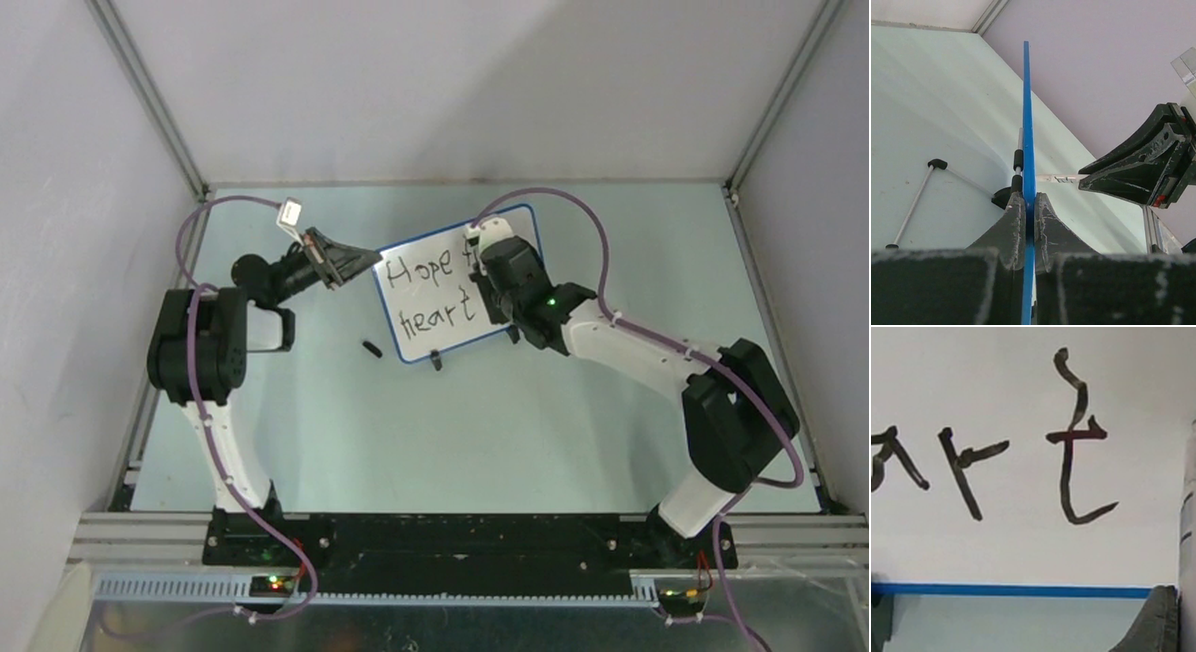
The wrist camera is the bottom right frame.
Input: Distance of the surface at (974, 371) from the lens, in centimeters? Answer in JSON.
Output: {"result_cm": 18}
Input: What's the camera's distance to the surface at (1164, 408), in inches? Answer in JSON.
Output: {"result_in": 7}
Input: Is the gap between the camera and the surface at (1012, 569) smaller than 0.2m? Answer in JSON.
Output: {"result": false}
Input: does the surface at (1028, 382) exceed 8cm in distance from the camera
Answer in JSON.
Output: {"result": true}
